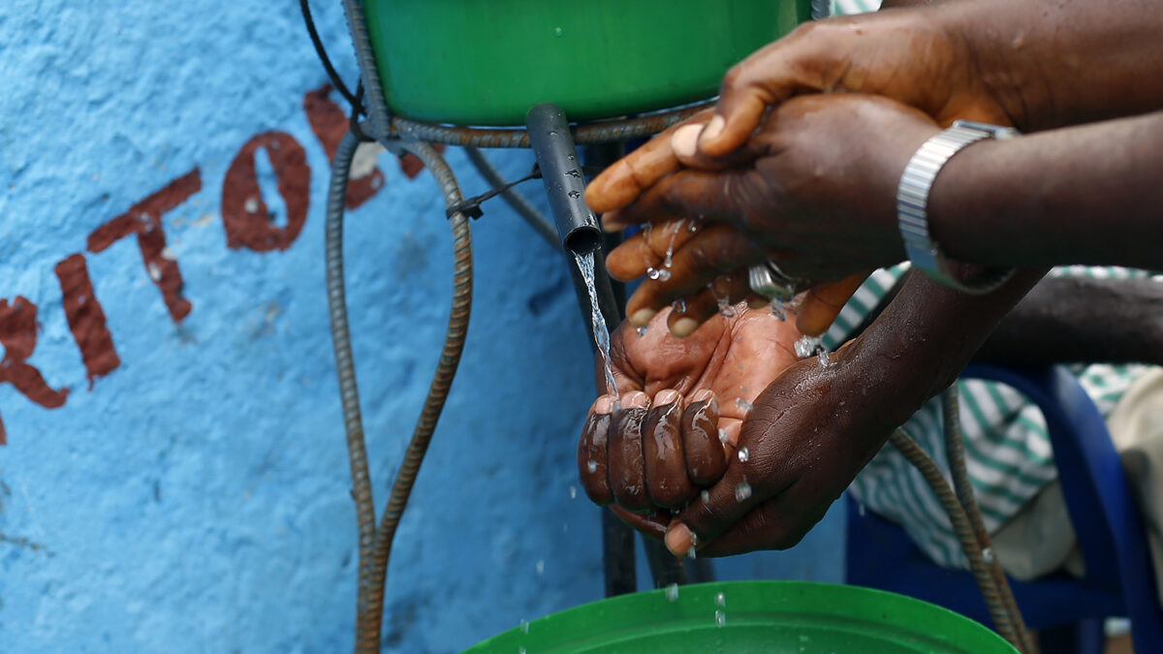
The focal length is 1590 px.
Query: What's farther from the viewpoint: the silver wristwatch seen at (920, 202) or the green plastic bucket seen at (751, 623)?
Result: The green plastic bucket
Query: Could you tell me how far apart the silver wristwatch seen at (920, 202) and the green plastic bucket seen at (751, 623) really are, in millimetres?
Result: 359 mm
